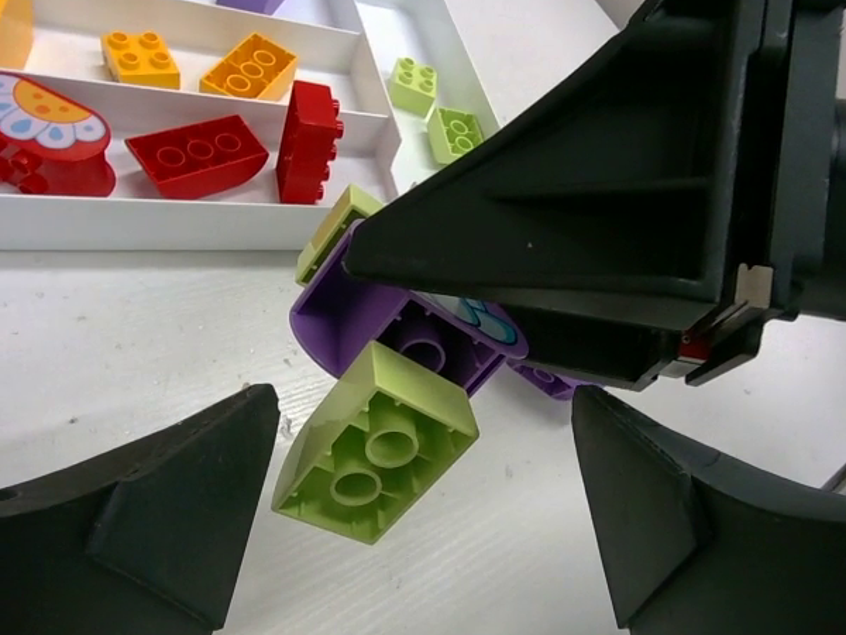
Input: Starting above the purple brick located at (457,339), does the gripper need to move right in the image to reach the red lego located at (198,160)? Format: JSON
Output: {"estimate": "no"}
Input: If a robot used the purple brick located at (457,339)'s position as its estimate of where the red lego located at (198,160) is, which way would that estimate be off in the image, right or left? Format: JSON
Output: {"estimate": "right"}
Input: Suppose a radar at the camera lens pinged once. Would the echo off the red lego located at (198,160) arrive before the echo off the purple brick located at (457,339)? Format: JSON
Output: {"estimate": "no"}
Input: Would the camera flash's light be weaker by the time it reached the red lego located at (198,160) than at the lime green brick located at (395,424)? Format: JSON
Output: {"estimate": "yes"}
